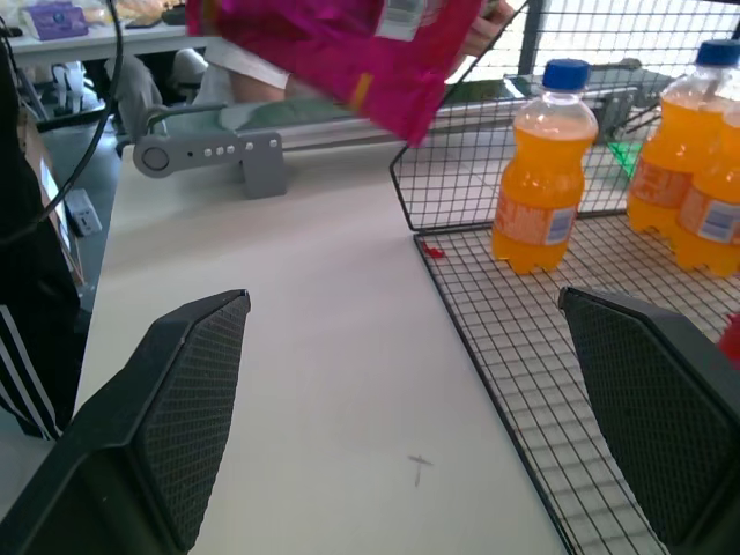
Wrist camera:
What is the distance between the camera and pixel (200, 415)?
73 millimeters.

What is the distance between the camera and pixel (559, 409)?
266 millimeters.

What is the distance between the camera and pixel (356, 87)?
382 millimeters.

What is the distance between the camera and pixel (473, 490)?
228 millimeters.

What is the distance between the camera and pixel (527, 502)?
223 millimeters.

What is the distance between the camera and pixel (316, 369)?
291 millimeters.

